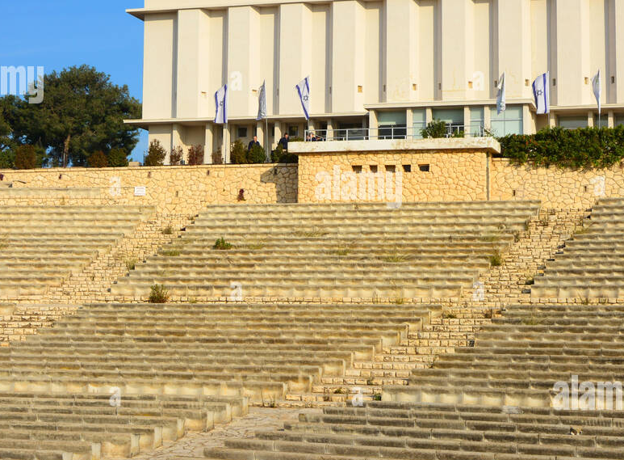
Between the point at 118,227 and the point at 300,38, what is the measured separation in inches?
677

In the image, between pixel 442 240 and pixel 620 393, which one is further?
pixel 442 240

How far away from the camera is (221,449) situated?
454 inches

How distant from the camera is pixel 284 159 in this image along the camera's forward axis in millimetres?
35797

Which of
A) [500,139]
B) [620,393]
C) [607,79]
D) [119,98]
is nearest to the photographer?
[620,393]

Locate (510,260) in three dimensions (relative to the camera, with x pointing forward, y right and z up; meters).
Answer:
(25.14, 5.29, -0.82)

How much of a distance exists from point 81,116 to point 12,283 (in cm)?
3482

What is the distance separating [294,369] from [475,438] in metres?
6.66

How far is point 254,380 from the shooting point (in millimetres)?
17556

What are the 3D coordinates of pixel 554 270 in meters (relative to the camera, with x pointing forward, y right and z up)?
(23.58, 6.06, -1.01)

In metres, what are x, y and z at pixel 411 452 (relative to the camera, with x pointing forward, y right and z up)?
(11.04, 1.16, -2.58)

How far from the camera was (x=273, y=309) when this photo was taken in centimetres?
2250

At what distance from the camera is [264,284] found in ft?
81.7

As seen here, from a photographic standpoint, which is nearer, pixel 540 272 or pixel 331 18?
pixel 540 272

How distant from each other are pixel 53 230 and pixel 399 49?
1909cm

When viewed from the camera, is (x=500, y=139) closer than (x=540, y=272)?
No

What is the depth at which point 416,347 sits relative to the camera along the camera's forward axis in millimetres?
19401

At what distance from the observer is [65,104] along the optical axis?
59710 millimetres

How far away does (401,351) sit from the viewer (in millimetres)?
19338

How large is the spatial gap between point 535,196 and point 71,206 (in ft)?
53.1

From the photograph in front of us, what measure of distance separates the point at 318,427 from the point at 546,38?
33522mm

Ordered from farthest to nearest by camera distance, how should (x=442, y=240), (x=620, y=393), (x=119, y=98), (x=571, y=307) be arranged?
1. (x=119, y=98)
2. (x=442, y=240)
3. (x=571, y=307)
4. (x=620, y=393)

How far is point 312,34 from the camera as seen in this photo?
149ft
